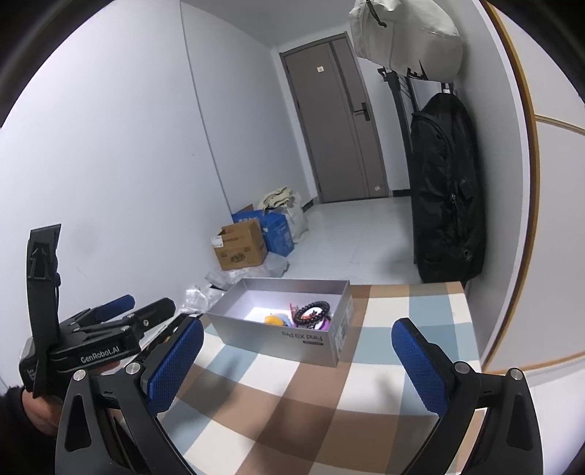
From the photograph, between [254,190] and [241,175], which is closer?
[241,175]

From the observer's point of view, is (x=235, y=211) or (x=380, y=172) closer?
(x=235, y=211)

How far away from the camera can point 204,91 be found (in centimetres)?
116.4

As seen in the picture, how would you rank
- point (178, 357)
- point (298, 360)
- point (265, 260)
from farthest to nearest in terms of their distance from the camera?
point (265, 260)
point (298, 360)
point (178, 357)

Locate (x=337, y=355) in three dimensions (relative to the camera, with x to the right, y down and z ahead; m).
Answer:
(0.044, 0.118, 0.240)

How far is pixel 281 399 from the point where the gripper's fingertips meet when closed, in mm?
150

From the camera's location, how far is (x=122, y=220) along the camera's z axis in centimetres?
80.1

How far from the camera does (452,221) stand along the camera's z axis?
0.372 metres

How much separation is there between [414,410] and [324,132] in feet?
8.568

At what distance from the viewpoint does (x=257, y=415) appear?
19.4 centimetres

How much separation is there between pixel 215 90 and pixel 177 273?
131.4 centimetres

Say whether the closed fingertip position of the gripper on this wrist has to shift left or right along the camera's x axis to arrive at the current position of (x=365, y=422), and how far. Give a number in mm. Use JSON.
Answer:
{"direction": "right", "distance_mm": 61}

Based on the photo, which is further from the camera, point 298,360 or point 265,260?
point 265,260

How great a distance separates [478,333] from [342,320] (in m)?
0.410

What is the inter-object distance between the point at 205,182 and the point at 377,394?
4.541ft

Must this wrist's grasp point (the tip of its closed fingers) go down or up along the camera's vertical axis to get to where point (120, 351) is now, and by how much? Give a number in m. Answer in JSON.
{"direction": "down", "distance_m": 0.033}

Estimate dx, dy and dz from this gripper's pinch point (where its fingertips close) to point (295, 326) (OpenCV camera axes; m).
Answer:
(-0.005, 0.060, 0.161)

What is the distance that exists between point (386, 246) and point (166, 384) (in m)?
1.429

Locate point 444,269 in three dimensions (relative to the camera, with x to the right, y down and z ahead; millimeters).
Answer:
(320, 34, 421)

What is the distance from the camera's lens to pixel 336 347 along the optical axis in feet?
0.772

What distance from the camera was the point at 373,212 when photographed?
198.7 centimetres

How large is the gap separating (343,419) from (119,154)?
1239 mm

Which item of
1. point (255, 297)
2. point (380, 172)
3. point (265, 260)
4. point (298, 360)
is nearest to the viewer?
point (298, 360)

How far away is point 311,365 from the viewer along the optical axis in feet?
0.817

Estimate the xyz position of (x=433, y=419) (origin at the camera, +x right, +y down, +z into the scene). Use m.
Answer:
(0.124, 0.153, 0.136)

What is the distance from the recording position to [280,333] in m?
0.241

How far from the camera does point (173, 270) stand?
105.8cm
